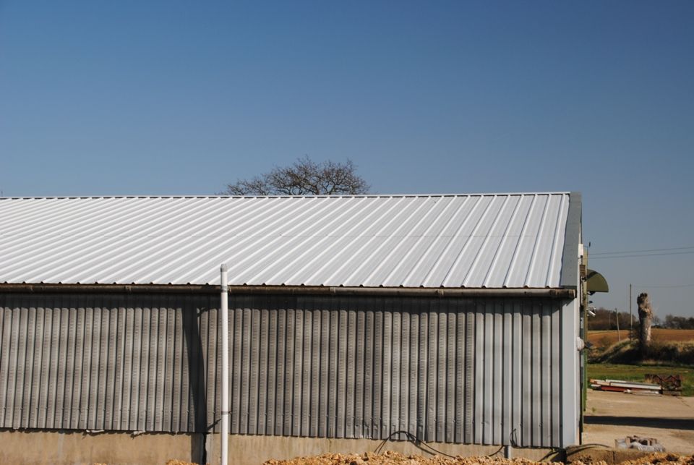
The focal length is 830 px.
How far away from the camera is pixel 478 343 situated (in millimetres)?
13617

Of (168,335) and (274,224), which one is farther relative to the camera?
(274,224)

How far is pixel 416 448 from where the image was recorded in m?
13.6

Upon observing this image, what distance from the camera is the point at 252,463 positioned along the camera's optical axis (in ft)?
46.0

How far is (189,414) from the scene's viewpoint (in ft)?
47.0

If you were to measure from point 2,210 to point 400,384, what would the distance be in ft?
44.8

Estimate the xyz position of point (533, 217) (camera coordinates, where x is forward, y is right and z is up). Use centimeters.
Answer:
(1798, 404, 33)

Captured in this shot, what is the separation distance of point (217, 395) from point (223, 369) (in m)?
0.70

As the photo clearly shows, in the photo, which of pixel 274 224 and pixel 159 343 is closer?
pixel 159 343

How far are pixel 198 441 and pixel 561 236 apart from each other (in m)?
7.92

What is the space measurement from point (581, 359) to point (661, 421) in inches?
184

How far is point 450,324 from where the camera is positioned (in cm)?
1377

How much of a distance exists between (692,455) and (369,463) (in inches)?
191

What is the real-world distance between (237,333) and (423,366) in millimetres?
3286

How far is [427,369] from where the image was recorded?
13.8 m

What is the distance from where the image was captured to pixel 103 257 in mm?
16844

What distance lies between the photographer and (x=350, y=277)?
1470 cm

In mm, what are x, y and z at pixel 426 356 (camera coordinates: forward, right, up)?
(13820, 1333, -2063)

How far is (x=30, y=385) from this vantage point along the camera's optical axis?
15.0 meters

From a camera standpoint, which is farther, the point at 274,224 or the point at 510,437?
the point at 274,224

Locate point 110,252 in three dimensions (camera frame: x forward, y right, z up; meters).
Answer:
(17.28, -4.93, -0.41)
